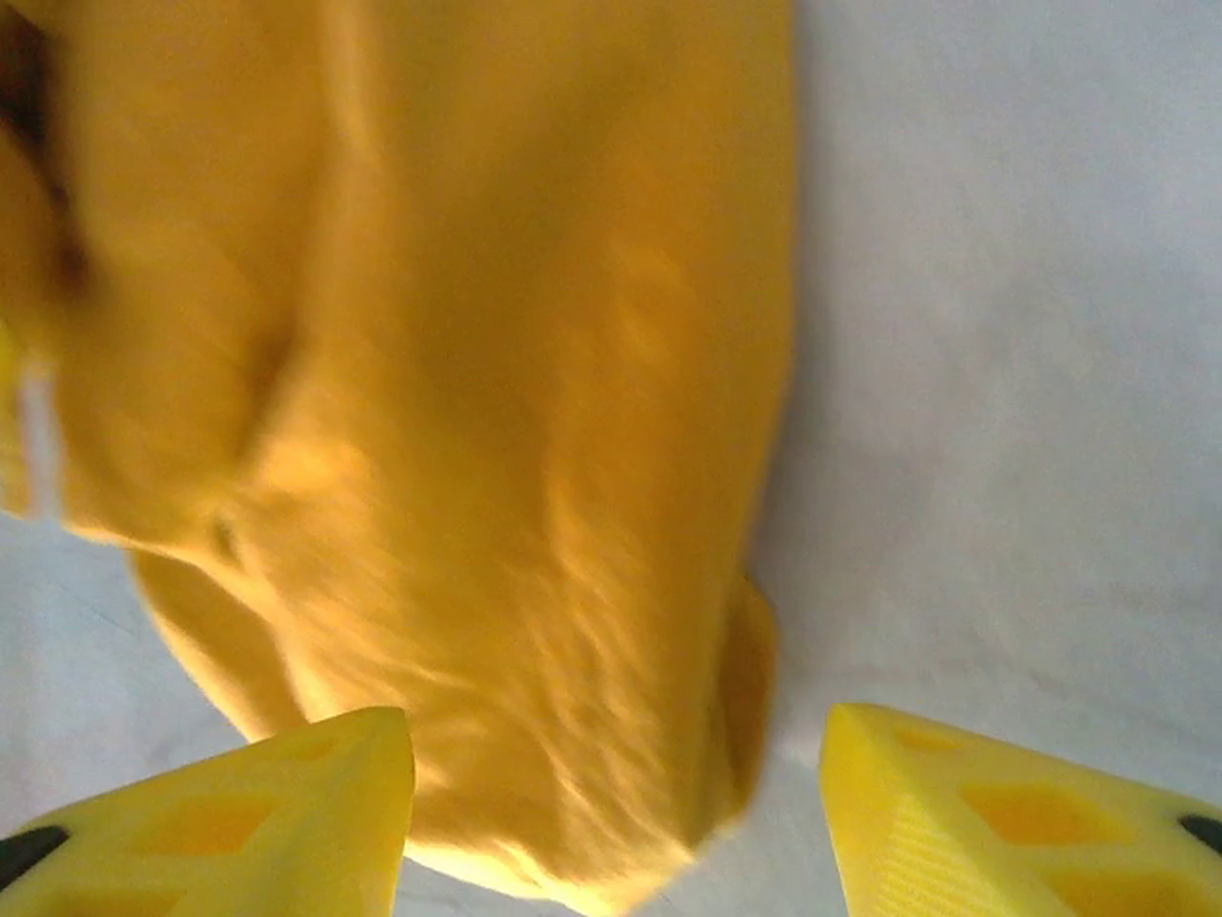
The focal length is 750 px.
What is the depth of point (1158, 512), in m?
0.109
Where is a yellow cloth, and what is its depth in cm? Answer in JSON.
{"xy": [413, 348], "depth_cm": 10.3}
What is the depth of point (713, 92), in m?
0.110
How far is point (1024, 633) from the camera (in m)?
0.120
